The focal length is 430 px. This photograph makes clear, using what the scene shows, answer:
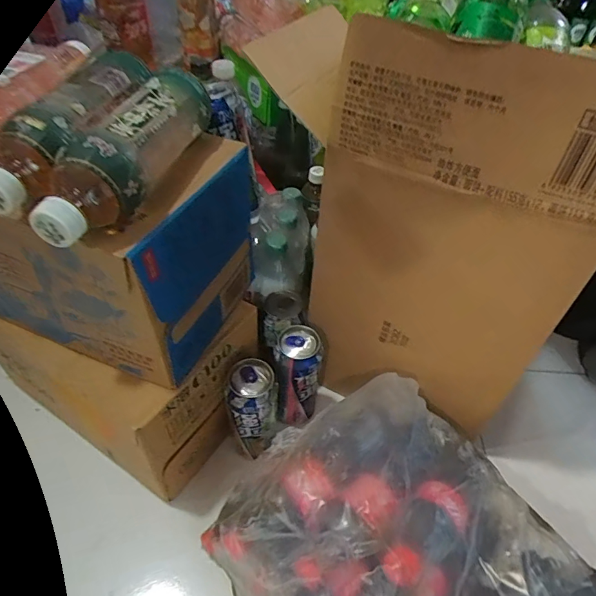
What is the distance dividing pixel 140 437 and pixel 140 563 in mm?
598

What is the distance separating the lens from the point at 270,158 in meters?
0.862

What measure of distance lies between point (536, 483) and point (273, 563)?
42.3 cm

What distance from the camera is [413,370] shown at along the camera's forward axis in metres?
0.553

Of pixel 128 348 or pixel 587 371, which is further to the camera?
pixel 587 371

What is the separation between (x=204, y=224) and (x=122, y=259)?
3.93 inches

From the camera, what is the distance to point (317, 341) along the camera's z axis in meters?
0.555

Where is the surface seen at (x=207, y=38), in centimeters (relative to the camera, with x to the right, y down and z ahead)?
(-19.9, -57.4, 96.7)

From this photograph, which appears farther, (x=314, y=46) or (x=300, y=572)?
(x=314, y=46)

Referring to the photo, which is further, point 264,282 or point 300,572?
point 264,282

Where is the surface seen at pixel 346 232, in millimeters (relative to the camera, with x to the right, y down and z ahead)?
(52, -69, 463)

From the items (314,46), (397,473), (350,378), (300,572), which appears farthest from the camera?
(350,378)

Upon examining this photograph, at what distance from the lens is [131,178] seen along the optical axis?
1.025 feet

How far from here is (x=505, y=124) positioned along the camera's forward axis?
33.6cm

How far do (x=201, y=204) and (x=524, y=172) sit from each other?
0.882 ft

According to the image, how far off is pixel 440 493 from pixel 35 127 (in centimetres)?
50.4

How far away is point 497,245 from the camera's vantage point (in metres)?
0.429

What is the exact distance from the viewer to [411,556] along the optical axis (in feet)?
1.294

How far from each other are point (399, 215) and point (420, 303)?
115 millimetres

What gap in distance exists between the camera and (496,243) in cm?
42.9

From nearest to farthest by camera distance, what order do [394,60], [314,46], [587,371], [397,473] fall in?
[394,60] → [397,473] → [314,46] → [587,371]

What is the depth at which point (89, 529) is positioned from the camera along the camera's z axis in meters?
0.825

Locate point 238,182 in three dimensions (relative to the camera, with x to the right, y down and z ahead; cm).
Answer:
(-6.1, -11.7, 44.2)
